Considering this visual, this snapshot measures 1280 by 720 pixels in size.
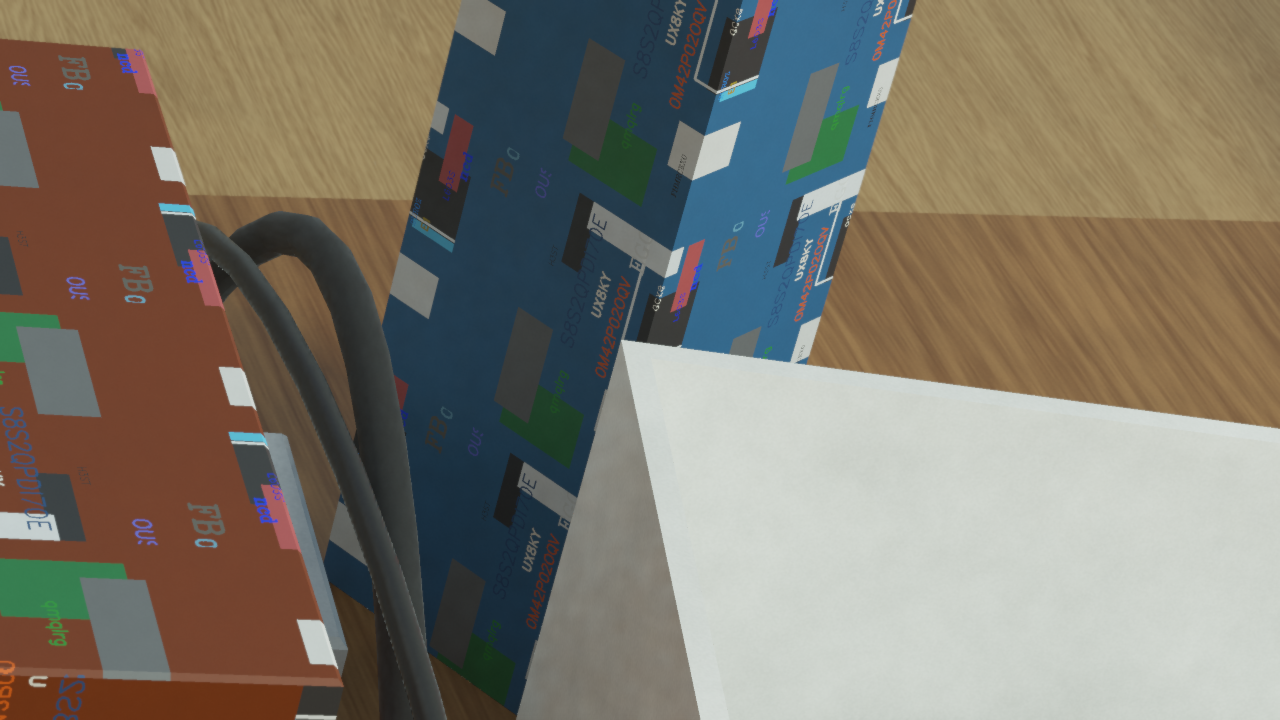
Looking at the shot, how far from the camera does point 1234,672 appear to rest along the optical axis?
1115mm

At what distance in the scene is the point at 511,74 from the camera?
1071mm

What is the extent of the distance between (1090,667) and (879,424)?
8.9 centimetres

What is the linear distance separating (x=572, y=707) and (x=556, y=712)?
0.051 ft

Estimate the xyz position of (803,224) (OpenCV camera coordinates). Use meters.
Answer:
(0.038, -0.031, 1.098)

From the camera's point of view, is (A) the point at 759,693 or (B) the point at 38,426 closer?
(B) the point at 38,426

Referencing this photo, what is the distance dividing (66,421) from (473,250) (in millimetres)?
413

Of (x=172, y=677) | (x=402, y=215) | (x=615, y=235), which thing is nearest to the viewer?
(x=172, y=677)

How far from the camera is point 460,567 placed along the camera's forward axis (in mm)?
1126

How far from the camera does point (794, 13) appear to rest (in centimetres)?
104.3

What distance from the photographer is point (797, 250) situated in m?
1.10

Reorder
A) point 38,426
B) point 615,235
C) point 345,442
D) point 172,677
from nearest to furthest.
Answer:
point 172,677 < point 38,426 < point 345,442 < point 615,235

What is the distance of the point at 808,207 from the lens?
1.10 metres

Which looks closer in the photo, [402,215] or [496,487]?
[496,487]

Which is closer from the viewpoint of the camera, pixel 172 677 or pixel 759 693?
pixel 172 677

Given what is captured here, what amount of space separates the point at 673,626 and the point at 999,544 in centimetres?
13.9

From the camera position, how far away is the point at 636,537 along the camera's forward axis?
1.01 m

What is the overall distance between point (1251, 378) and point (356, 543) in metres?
0.32

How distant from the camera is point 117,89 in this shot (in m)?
0.77

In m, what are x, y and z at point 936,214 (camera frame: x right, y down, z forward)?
(0.086, -0.042, 1.382)

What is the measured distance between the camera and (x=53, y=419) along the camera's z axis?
0.68 metres

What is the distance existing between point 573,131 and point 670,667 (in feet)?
0.49

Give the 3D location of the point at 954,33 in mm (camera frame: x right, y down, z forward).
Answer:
(187, -194, 2835)
